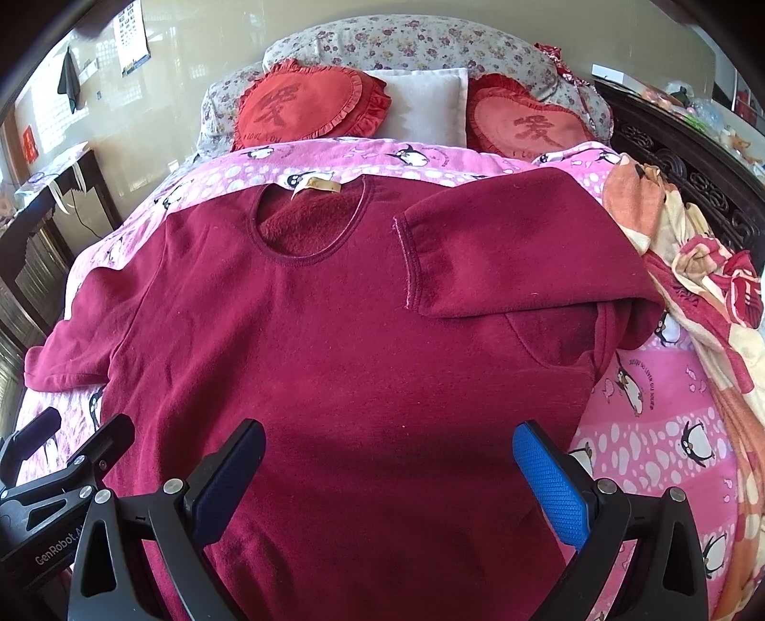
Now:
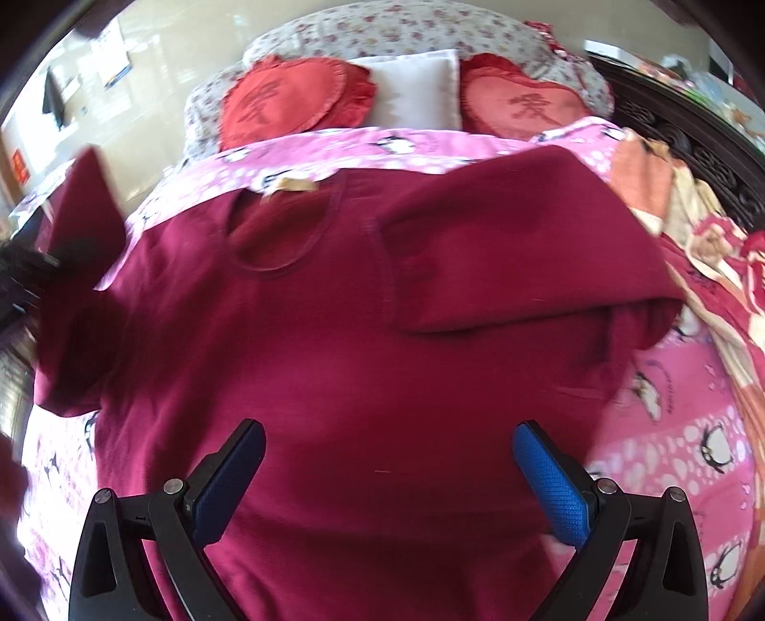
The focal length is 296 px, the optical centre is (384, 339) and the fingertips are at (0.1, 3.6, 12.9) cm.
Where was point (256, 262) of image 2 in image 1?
[283, 249]
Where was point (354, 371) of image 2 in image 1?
[371, 350]
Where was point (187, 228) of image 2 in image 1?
[214, 215]
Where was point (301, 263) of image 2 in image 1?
[327, 254]
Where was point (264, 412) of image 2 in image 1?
[284, 385]
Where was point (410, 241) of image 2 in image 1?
[427, 240]
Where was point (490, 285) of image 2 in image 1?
[494, 281]
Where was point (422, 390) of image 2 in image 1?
[433, 366]
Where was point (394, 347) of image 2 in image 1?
[409, 330]
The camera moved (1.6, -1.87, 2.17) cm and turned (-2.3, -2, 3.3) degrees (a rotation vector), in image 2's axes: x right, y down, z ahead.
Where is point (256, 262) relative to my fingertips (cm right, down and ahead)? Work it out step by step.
Match in image 1: (283, 249)
Lens distortion: too large to triangulate
Depth ≈ 19.1 cm
Right of the camera ≈ -9.2 cm
Down from the camera ≈ -5.5 cm
From the fingertips = (right, down, depth) − fingertips = (-9.2, -5.5, 19.1) − (0.1, 3.6, 12.9) = (-9.3, -9.1, 6.2) cm
If I closed now, would that point be between the fingertips? no
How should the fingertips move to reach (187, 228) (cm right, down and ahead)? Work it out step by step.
Match in image 1: (214, 215)
Lens distortion: too large to triangulate
Depth ≈ 20.3 cm
Right of the camera ≈ -17.3 cm
Down from the camera ≈ -9.7 cm
From the fingertips = (right, down, depth) − fingertips = (-17.3, -9.7, 20.3) − (0.1, 3.6, 12.9) = (-17.4, -13.3, 7.4) cm
If I closed now, would that point be between the fingertips? no
